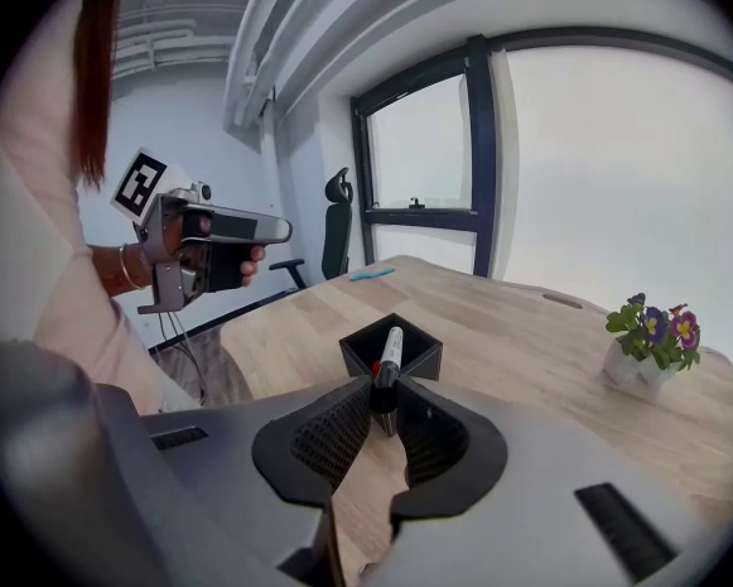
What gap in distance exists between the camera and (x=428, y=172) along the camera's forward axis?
0.918m

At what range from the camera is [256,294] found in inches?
80.11

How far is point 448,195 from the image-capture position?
0.888m

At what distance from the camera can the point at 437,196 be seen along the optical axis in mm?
944

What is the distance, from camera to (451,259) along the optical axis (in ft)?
3.281

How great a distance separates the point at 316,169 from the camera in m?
1.184

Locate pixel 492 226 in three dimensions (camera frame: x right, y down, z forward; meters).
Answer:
(0.545, -0.290, 0.692)

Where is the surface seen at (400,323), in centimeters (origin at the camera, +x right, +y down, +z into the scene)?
(4.4, 4.0, 24.4)

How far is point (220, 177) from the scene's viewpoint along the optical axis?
1.429 meters

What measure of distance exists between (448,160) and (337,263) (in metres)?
0.790

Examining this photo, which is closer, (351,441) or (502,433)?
(502,433)

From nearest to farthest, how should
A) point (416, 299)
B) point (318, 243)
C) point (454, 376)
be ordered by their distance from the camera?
point (454, 376)
point (416, 299)
point (318, 243)

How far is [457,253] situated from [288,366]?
95.5 cm

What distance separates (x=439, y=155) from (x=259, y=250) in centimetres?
105.2

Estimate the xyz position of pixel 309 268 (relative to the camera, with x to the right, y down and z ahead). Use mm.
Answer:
(-571, -250, 1871)

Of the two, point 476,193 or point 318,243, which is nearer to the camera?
point 476,193

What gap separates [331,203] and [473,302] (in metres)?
1.069

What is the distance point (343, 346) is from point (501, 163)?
3.076 ft

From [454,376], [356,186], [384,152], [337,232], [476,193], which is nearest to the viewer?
[454,376]

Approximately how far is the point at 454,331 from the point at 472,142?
2.676 feet

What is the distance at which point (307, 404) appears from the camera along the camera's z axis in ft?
0.250

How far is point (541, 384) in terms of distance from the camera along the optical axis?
215mm

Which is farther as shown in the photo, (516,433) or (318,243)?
(318,243)
